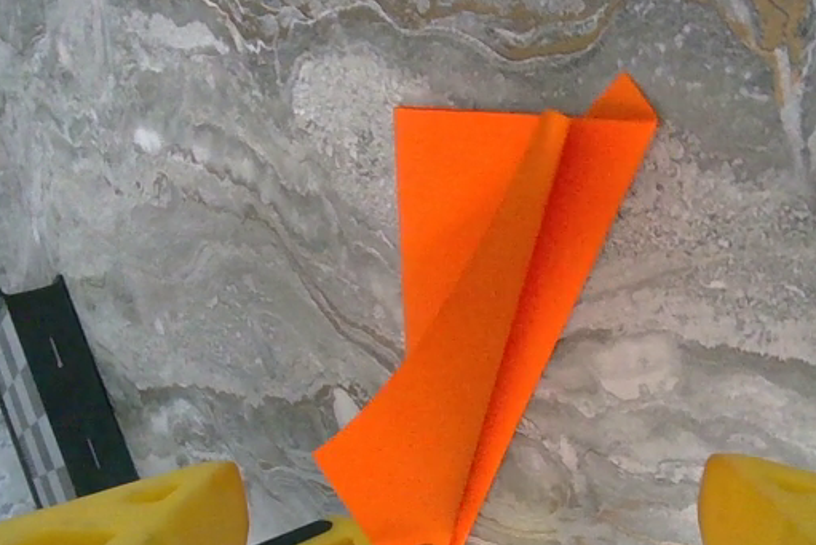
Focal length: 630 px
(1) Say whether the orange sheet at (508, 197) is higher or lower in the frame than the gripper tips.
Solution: higher
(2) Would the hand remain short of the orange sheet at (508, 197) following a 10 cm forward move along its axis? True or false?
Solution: false
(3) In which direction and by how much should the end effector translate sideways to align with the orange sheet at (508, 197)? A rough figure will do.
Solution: right 1 cm
